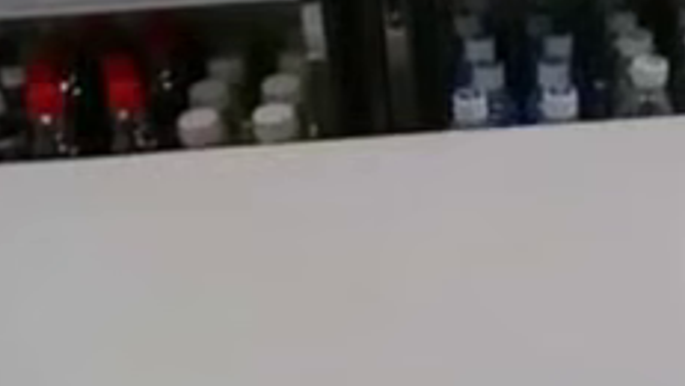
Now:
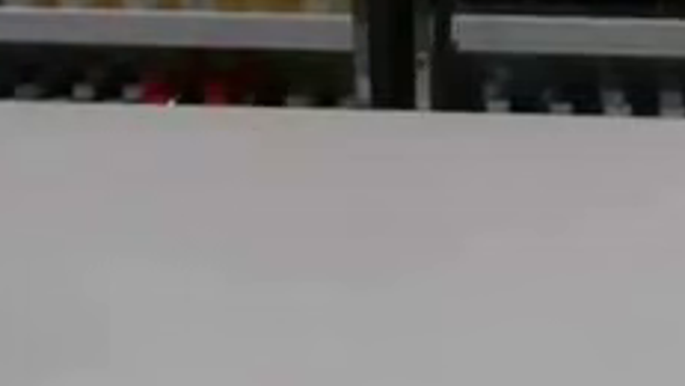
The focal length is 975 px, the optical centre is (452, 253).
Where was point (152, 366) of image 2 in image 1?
out of view
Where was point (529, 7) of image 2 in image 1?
out of view
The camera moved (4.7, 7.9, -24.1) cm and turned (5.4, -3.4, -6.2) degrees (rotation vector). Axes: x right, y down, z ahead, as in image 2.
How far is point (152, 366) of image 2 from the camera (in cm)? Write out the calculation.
Same point in image 1: out of view, so can't triangulate
Depth ≈ 36.7 cm
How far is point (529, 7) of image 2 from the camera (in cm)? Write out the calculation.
Same point in image 1: out of view, so can't triangulate
Depth ≈ 106.8 cm
